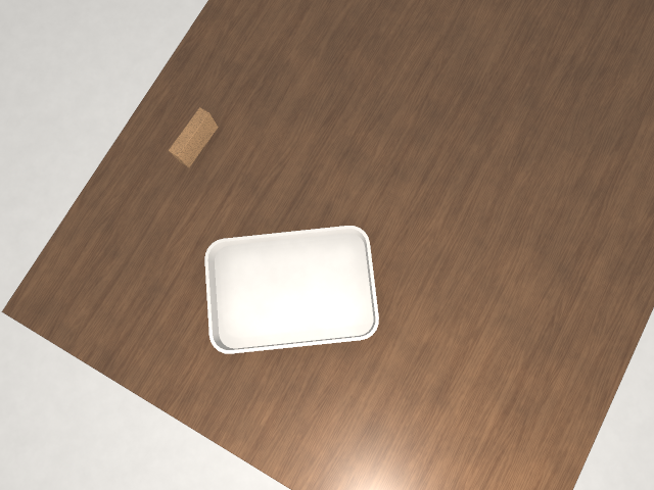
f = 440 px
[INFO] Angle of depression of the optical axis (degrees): 81 deg
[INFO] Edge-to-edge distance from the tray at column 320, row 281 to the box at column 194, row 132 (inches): 7 inches
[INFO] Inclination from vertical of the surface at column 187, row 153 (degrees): 1 deg
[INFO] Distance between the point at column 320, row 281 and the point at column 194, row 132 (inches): 14 inches
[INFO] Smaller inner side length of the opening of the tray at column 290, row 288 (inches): 8 inches
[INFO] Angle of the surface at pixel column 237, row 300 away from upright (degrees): 90 deg
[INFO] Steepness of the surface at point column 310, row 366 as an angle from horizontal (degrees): 0 deg
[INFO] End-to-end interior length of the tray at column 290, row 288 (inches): 11 inches
